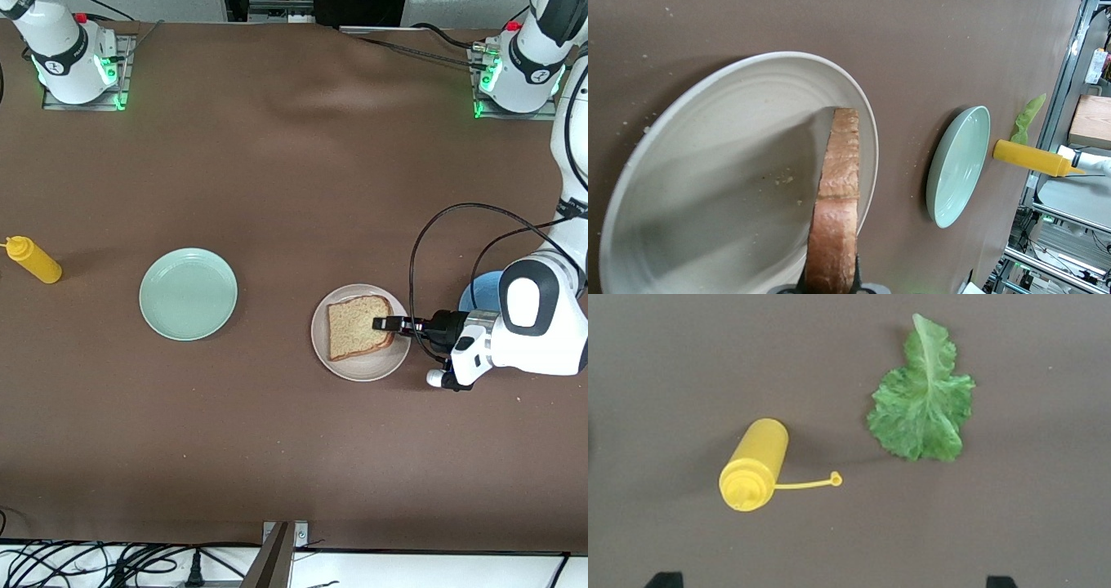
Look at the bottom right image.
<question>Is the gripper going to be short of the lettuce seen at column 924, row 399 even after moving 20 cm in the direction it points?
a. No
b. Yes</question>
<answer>b</answer>
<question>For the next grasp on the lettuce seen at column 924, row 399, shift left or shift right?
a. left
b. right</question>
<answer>b</answer>
